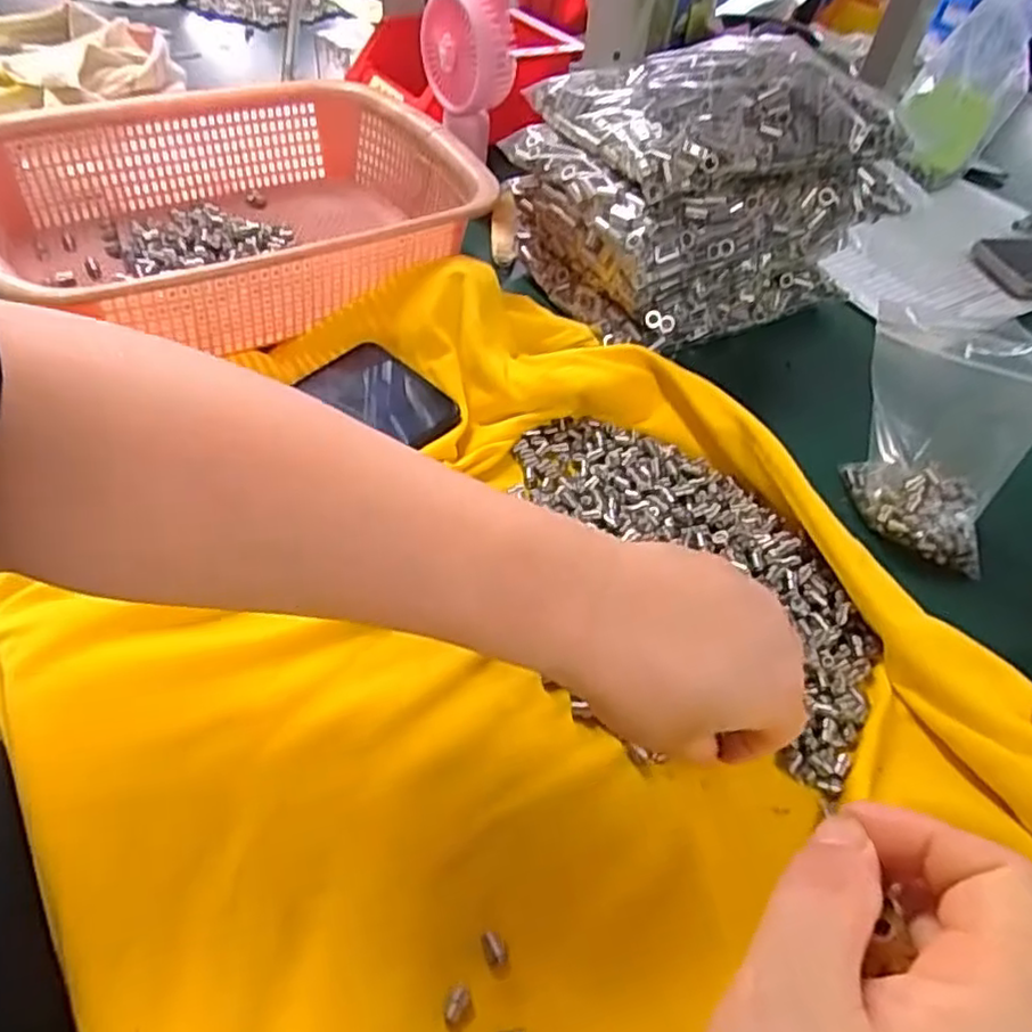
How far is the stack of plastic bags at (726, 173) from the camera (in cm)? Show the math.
Endpoints: (510, 194), (908, 194)
Actual size ~ 26.4 cm
Apparent size = 908 - 510 = 398 px
Focal length ~ 750 px
Distance from the camera = focal length * actual size / apparent size = 750 * 26.4 / 398 = 49.7 cm
